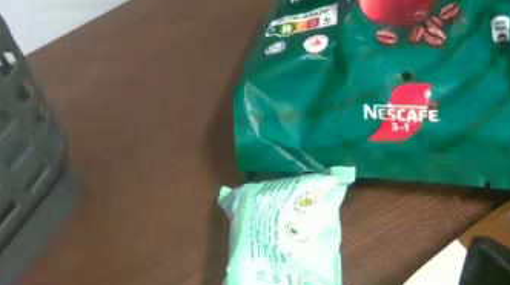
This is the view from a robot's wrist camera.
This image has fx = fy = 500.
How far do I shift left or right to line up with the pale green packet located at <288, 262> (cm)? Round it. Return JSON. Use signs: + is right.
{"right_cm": 3}
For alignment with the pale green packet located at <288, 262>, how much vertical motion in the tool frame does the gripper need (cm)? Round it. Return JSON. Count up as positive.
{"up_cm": -10}
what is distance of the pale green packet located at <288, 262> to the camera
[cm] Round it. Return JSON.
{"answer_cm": 23}
